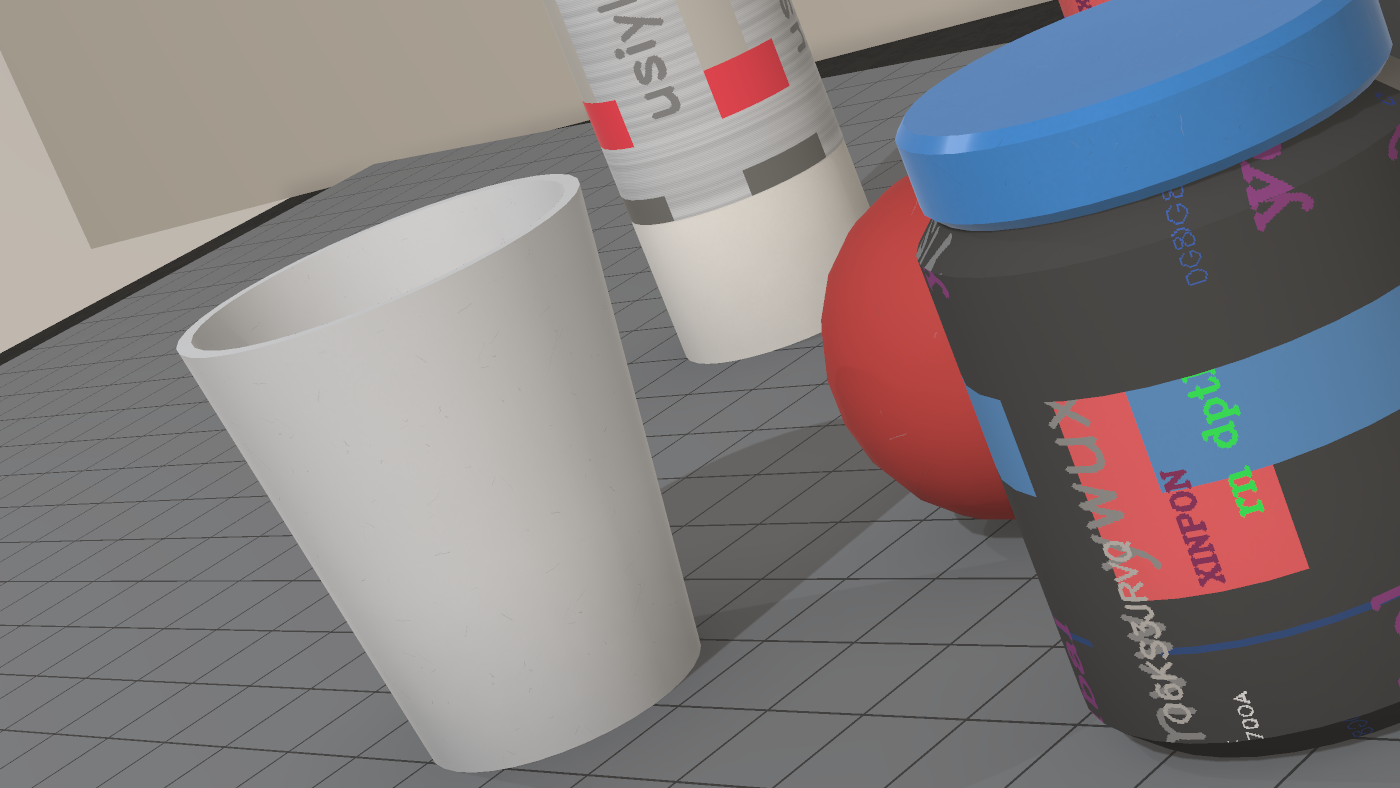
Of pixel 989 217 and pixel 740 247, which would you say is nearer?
pixel 989 217

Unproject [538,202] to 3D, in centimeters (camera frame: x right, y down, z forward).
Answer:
(-3.1, -3.7, 56.7)

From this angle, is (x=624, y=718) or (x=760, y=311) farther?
(x=760, y=311)

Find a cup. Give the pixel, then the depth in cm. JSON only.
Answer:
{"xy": [465, 467], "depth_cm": 52.1}

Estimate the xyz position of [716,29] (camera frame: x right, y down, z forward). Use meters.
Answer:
(0.004, -0.091, 0.730)

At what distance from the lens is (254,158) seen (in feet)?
18.967

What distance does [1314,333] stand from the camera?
406mm

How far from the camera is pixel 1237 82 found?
0.400 metres

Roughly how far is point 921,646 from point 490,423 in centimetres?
8.7

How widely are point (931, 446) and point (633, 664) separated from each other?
0.069 metres

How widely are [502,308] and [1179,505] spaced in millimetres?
148

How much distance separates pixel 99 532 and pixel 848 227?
0.806 ft

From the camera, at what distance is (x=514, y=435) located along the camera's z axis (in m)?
0.522

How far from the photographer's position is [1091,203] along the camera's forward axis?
40.6 centimetres

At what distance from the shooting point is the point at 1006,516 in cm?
54.9

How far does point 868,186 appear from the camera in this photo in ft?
2.912

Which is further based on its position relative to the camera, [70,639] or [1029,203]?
[70,639]

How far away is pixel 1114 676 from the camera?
1.441ft
